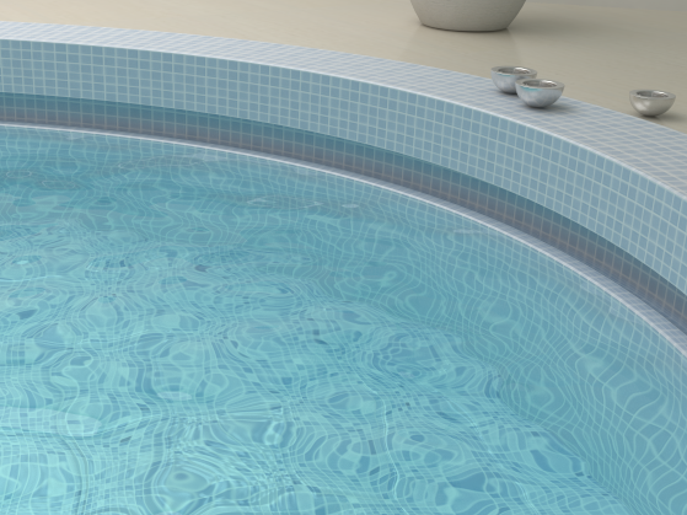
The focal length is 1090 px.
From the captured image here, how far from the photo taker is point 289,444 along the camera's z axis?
6.70ft

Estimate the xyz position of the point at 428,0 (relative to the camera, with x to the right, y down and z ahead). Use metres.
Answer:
(0.37, -1.13, 4.86)

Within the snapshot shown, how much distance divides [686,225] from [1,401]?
4.99ft

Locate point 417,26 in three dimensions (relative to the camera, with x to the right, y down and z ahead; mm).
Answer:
(333, -1052, 5017)

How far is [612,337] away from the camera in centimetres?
257

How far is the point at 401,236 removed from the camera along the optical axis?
3.14m

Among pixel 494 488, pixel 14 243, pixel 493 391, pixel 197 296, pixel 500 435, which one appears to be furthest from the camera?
pixel 14 243

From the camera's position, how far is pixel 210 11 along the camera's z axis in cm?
521

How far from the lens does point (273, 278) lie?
9.19 feet

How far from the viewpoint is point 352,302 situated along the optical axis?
2.68 metres

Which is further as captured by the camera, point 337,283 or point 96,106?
point 96,106

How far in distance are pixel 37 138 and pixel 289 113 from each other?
3.19 feet

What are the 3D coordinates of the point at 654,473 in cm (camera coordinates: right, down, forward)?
(56, 39, 203)

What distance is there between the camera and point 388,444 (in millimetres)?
2066

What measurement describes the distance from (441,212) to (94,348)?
135 centimetres

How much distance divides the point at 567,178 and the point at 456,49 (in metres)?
1.70

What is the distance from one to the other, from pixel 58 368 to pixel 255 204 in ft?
3.91

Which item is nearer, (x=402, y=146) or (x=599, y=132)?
(x=599, y=132)

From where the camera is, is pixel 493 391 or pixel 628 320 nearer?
pixel 493 391

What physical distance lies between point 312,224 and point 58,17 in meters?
2.30

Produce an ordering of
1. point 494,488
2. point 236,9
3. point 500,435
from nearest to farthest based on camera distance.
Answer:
point 494,488 < point 500,435 < point 236,9

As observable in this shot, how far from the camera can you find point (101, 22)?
481cm

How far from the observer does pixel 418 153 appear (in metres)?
3.42
